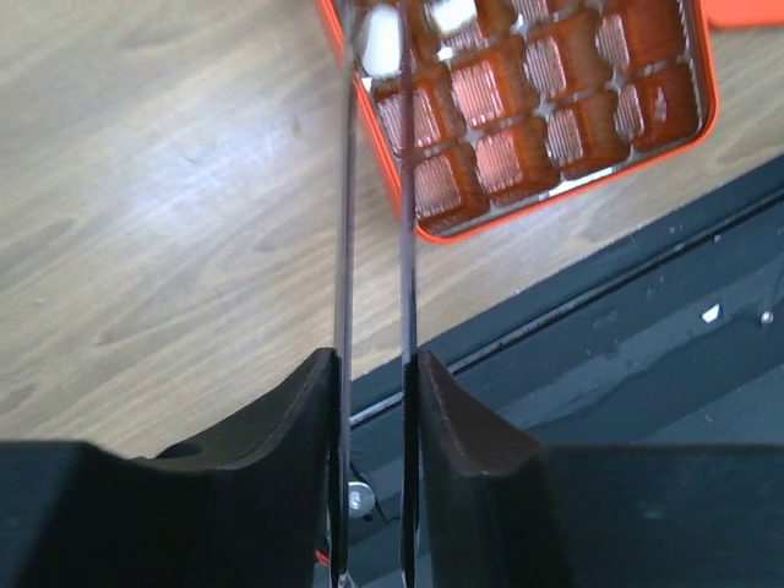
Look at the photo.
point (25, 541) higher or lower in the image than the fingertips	lower
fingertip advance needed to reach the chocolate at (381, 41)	19.9cm
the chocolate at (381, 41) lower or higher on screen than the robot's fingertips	higher
